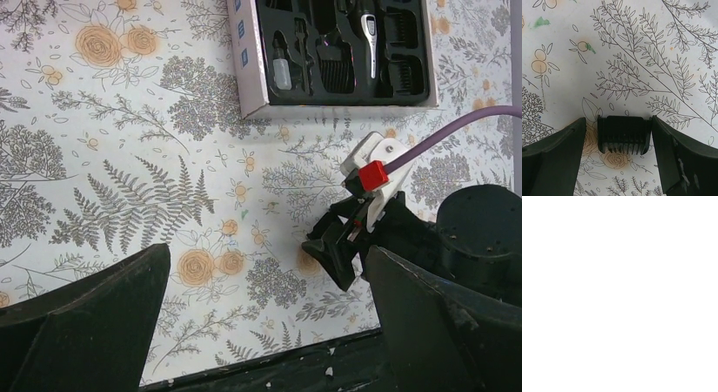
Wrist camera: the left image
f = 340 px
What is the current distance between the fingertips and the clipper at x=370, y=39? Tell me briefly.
About 377 millimetres.
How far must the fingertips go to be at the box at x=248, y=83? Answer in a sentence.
The box at x=248, y=83 is 264 millimetres away.
